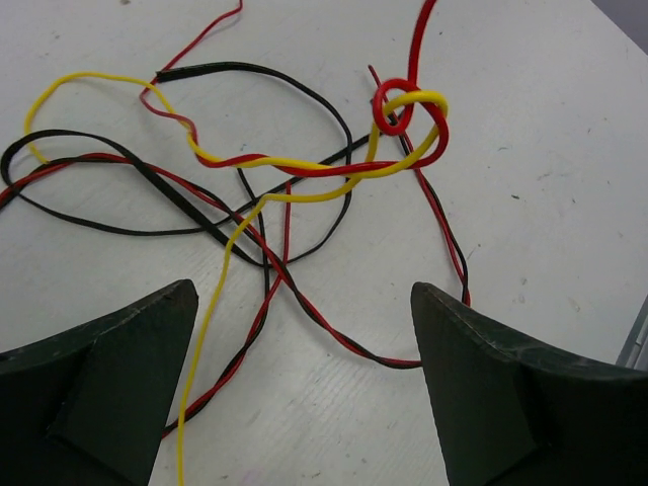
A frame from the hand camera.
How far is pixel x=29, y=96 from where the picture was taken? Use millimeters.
Pixel x=29, y=96 sits about 259 mm away.
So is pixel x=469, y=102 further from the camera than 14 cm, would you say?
Yes
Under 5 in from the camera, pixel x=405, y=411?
No
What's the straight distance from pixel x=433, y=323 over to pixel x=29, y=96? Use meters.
I'd say 0.291 m.
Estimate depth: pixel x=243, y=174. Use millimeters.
Around 285 mm.
